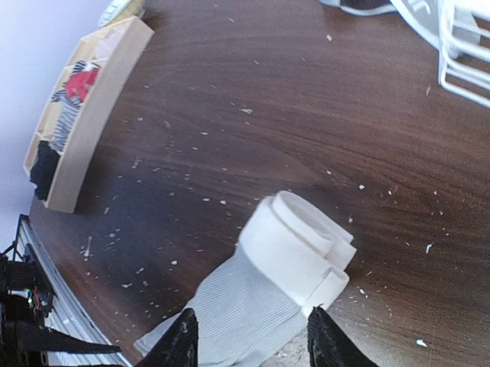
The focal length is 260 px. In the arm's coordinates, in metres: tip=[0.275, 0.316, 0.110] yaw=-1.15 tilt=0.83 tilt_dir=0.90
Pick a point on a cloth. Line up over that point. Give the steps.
Cloth: pixel (43, 170)
Going straight down, the gripper lands at: (301, 297)
Offset right in the picture ~ -0.392 m
Offset up in the picture ~ 0.148 m
Picture right, in the arm's axes = (cos(yaw), sin(yaw)) = (cos(-1.15), sin(-1.15)) = (0.408, -0.913)
Picture up, in the arm's axes = (-sin(yaw), cos(yaw)) = (0.913, 0.408)
Move = offset right * picture right + offset up * picture up = -0.392 * (0.408, -0.913) + 0.148 * (0.913, 0.408) = (-0.025, 0.418) m
Target = tip + move = (0.275, 0.316) + (-0.025, 0.418) = (0.250, 0.734) m
Distance to move = sqrt((-0.025)**2 + 0.418**2) = 0.419 m
Already lined up (within 0.02 m)? 0.419 >= 0.02, so no
